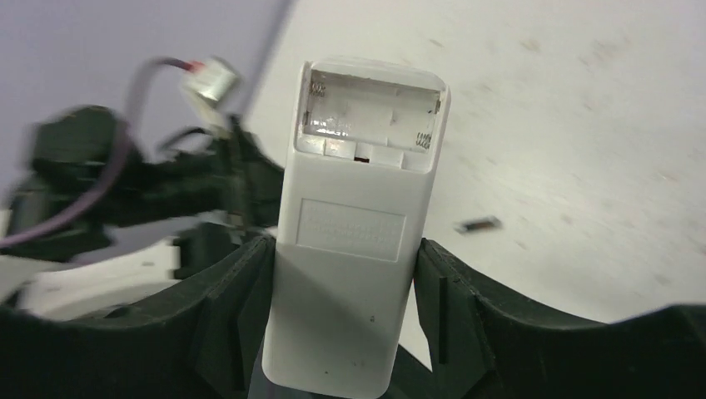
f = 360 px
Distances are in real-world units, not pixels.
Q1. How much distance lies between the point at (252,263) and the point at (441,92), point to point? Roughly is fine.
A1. 3 in

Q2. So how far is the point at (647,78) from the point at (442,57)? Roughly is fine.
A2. 8 in

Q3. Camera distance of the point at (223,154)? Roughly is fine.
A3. 13 in

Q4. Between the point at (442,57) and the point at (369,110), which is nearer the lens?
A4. the point at (369,110)

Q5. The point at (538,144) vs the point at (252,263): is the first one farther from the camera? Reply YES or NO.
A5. YES

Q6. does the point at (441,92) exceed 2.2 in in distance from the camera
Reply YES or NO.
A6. YES

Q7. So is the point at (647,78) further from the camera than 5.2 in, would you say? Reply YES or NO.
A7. YES

